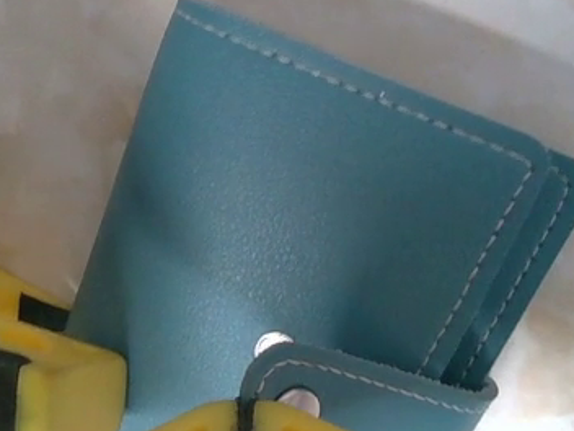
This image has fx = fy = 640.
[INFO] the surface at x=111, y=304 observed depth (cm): 12.6
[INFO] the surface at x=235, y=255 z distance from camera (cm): 11.6
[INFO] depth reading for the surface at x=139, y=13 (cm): 13.3
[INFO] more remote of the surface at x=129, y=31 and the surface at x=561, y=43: surface at x=129, y=31
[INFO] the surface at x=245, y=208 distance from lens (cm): 11.3
